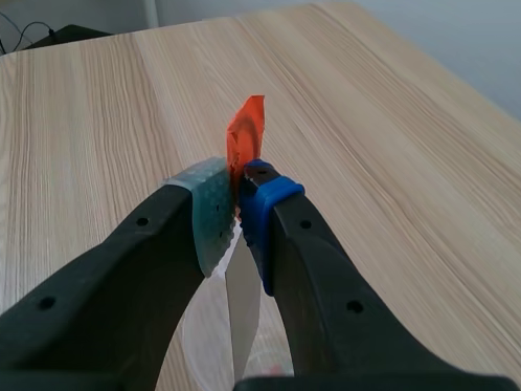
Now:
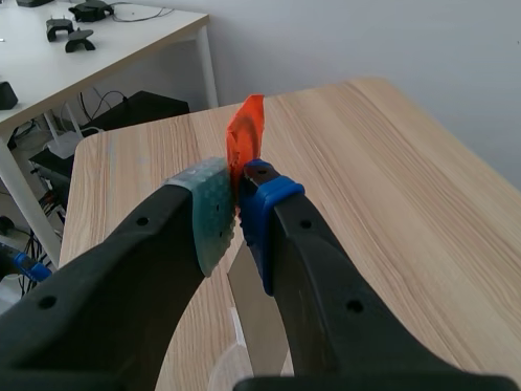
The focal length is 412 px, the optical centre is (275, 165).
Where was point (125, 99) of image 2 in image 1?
[51, 32]
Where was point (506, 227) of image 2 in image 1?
[498, 148]
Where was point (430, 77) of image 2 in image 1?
[395, 9]
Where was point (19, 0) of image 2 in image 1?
out of view
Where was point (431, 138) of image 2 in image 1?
[409, 61]
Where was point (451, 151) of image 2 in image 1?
[431, 74]
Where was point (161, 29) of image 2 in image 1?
out of view
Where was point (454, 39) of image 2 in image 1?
out of view
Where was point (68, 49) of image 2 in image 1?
out of view
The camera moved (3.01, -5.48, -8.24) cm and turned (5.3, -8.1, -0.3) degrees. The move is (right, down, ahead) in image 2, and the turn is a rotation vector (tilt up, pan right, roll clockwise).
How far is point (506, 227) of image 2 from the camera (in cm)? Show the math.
In image 1: (498, 148)
Lens distortion: small
Without the rotation = (498, 148) rotated by (-5.3, 8.1, 0.3) degrees = (580, 188)
Parallax in x = 580 - 506 = 74 px
Pixels from centre = 580 - 275 = 305 px
Depth = (focal length · move right - pixels from centre · move ahead) / parallax = (412 · 3.01 - 305 · (-8.24)) / 74 = (1240.12 - (-2513.2)) / 74 = 3753.32 / 74 = 50.7 cm
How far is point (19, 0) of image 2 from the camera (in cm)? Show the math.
In image 1: out of view, so can't triangulate
Depth by eye ≈ 151.6 cm
